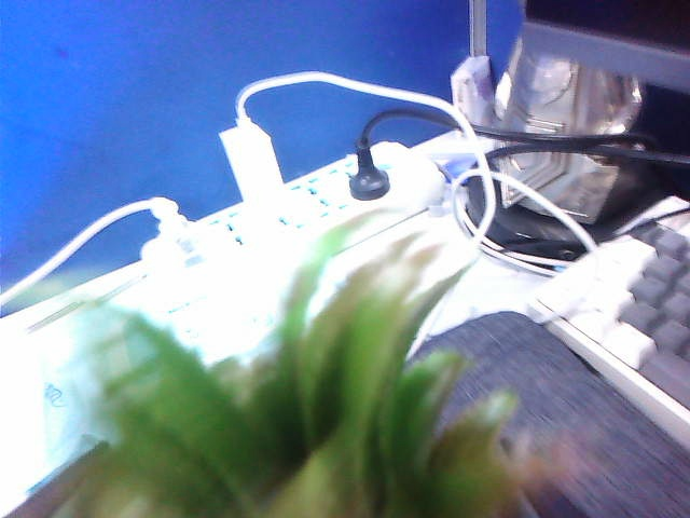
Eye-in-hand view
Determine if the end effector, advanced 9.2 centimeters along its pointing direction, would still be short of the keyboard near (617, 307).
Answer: yes
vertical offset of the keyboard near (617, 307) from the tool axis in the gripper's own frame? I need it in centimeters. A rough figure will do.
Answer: Move the gripper 10 centimeters down.
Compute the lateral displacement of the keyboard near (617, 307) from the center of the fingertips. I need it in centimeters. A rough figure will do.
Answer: From here, 17 centimeters to the right.
